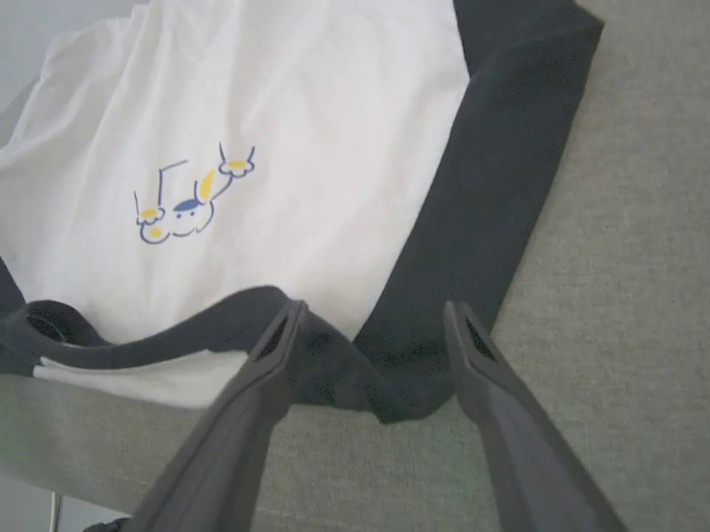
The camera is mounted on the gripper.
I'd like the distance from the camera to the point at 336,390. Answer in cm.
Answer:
14.3
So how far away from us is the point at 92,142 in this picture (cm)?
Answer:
28.2
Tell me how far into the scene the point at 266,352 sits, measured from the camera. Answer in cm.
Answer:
9.1
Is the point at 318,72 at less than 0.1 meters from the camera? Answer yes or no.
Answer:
no
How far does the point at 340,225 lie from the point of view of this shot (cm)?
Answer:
17.4
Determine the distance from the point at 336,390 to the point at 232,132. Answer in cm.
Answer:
16.9
